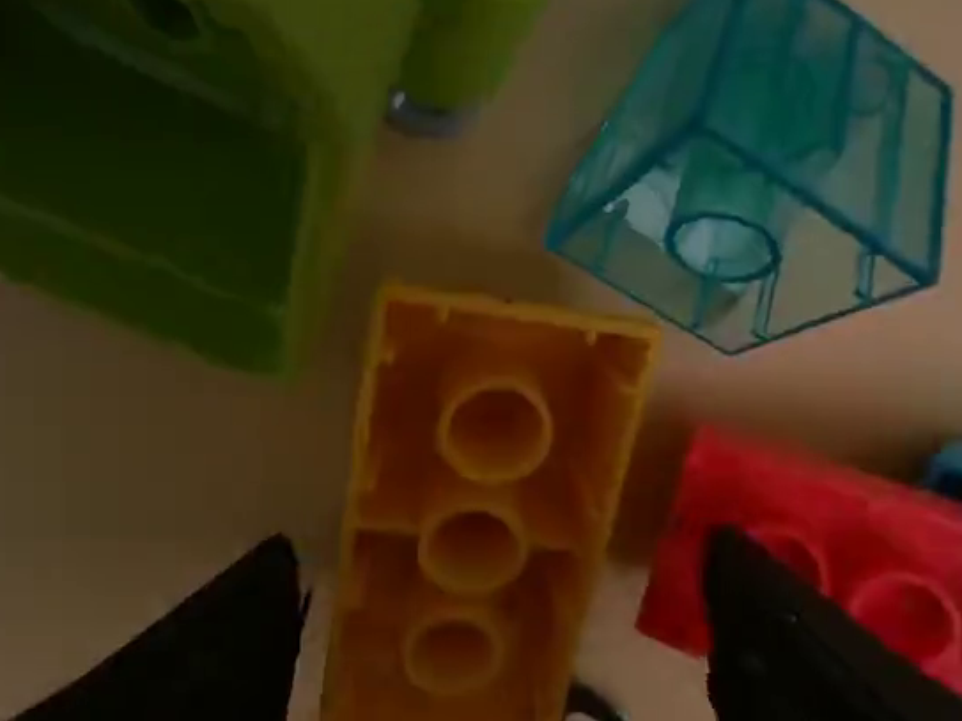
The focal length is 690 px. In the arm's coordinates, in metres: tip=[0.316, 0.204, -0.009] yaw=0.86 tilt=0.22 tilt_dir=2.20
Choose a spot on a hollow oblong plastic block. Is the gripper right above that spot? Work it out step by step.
Hollow oblong plastic block: pixel (472, 550)
Spot straight below the gripper: (505, 569)
Gap right in the image ≈ -0.004 m
Gap up in the image ≈ 0.010 m
Image right, in the arm's axes = (cos(yaw), sin(yaw)) = (cos(0.86), sin(0.86)) = (0.652, 0.758)
Image up, in the arm's axes = (-sin(yaw), cos(yaw)) = (-0.758, 0.652)
Move = gap right × image right + gap up × image up = -0.004 × (0.652, 0.758) + 0.010 × (-0.758, 0.652) = (-0.010, 0.003) m
New position = tip + move = (0.316, 0.204) + (-0.010, 0.003) = (0.306, 0.207) m
Distance to move = √((-0.010)² + 0.003²) = 0.010 m
Lined up (within 0.02 m)? 0.010 < 0.02, so yes
